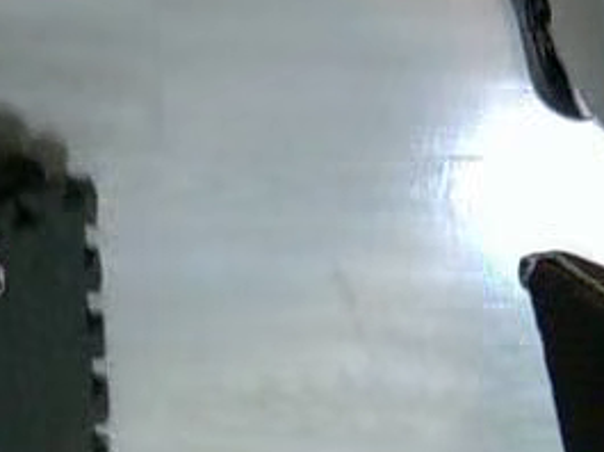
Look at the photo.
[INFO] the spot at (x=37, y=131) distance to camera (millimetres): 631
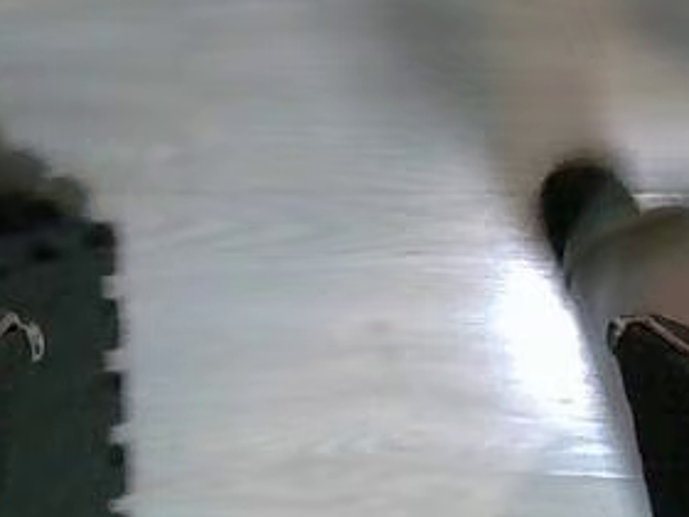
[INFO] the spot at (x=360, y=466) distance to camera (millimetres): 642
